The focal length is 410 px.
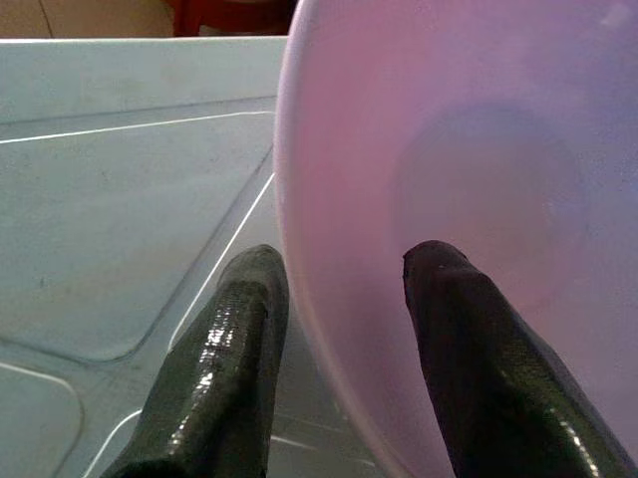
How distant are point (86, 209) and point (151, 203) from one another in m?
0.015

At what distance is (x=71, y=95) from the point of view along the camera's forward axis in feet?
0.367

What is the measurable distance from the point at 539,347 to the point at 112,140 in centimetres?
11.3

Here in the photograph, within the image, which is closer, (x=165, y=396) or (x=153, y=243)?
(x=165, y=396)

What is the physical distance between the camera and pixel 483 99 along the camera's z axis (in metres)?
0.126

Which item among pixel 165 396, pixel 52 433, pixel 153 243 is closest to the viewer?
pixel 165 396

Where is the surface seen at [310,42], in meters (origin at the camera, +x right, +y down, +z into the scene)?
(-0.001, -0.035, 0.073)

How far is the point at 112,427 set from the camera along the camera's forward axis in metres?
0.083

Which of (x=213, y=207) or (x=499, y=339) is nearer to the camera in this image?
(x=499, y=339)

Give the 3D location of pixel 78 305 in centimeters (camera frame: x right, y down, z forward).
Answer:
(-5.5, 1.6, 9.2)

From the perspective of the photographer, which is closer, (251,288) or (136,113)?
(251,288)

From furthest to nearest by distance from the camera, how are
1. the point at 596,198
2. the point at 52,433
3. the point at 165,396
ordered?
the point at 596,198 > the point at 52,433 > the point at 165,396

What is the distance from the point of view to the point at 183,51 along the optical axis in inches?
5.01

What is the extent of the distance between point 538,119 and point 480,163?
0.024 metres

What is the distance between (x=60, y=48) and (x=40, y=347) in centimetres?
8.4

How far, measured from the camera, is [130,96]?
11.8 cm

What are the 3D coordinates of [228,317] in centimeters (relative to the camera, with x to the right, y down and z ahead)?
(-1.5, 1.4, 6.9)

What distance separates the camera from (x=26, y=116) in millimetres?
106

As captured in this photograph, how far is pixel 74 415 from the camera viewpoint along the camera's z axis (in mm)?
83

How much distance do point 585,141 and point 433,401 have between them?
0.112m

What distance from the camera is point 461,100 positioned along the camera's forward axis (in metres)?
0.124

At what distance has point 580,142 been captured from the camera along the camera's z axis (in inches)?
5.45

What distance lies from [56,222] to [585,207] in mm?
168
